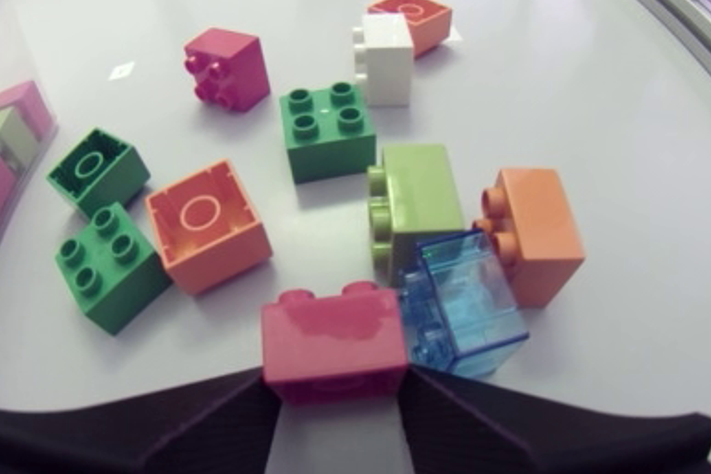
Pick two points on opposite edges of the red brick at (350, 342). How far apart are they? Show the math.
Actual size ≈ 3.3 cm
Endpoints: (264, 352), (403, 337)
Size in the image = √((403 - 264)² + (352 - 337)²) = 140 px
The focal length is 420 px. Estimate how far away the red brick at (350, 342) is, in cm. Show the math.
Distance = focal length × actual size / size in the image = 420 × 3.3 / 140 = 9.9 cm
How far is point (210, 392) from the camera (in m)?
0.070
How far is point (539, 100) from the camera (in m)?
0.175
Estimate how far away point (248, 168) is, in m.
0.160
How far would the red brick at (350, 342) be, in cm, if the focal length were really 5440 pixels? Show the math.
Distance = focal length × actual size / size in the image = 5440 × 3.3 / 140 = 128.2 cm
